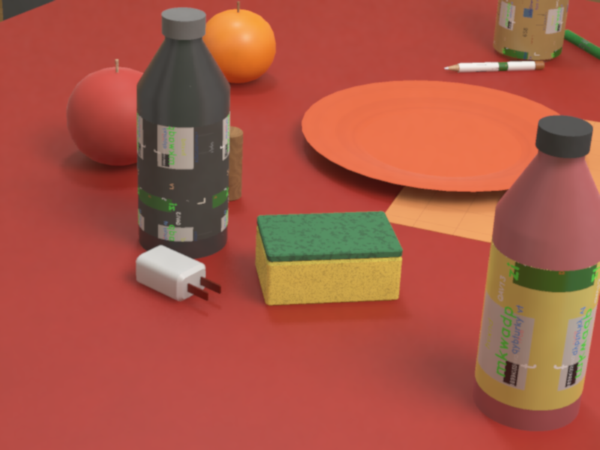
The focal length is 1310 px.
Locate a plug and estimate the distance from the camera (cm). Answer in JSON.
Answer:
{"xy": [174, 274], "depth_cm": 87.8}

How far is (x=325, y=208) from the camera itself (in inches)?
40.25

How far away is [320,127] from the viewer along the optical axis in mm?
1132

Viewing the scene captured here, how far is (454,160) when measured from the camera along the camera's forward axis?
1.104m

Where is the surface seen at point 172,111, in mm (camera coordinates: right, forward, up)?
(-87, 888, 77)

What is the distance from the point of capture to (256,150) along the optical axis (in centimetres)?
111.7

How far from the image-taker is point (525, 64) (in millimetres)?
1318

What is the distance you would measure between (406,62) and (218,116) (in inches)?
18.34

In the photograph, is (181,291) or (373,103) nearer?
(181,291)

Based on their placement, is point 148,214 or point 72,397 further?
point 148,214

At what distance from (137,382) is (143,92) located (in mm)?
210

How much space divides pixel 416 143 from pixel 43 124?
326 millimetres

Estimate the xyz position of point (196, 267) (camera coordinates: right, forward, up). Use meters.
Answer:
(-0.070, 0.887, -0.029)

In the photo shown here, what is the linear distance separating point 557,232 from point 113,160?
1.471ft

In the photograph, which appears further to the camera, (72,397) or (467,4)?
(467,4)

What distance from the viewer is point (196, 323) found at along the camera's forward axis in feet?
2.829

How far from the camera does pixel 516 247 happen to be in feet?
2.381

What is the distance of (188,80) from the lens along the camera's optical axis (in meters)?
0.886
